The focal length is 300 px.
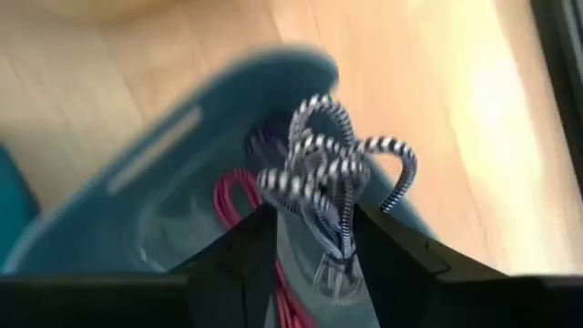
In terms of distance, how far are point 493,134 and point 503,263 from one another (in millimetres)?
104

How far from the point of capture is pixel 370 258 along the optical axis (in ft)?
0.292

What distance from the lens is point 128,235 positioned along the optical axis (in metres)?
0.173

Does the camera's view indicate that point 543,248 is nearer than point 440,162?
No

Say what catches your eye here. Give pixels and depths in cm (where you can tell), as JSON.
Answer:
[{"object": "black-and-white braided USB cable", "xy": [329, 182]}, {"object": "dark blue plastic bin", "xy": [137, 182], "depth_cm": 17.2}]

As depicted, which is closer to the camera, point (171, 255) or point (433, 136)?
point (171, 255)

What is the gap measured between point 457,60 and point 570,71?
91mm

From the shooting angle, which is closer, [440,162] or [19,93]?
[19,93]

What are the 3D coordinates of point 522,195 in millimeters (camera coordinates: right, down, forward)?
(185, 26, 233)

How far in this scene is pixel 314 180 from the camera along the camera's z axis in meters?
0.104

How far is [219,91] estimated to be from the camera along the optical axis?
173 millimetres

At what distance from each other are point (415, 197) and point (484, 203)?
6.1cm

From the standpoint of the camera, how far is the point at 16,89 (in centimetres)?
15.5

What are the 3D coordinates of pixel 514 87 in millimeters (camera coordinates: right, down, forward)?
(171, -58, 224)

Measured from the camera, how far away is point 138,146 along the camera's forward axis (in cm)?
16.9

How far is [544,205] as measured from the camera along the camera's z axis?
238 millimetres

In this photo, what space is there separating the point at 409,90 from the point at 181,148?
6.16 inches

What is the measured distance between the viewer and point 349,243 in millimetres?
116
